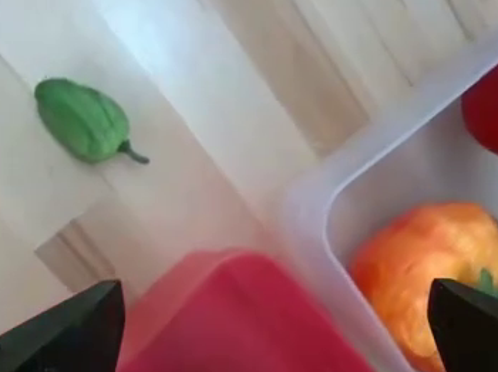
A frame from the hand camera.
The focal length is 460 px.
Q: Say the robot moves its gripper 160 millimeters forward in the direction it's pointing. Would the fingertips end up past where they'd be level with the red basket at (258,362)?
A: yes
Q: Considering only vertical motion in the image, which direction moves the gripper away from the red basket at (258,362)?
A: up
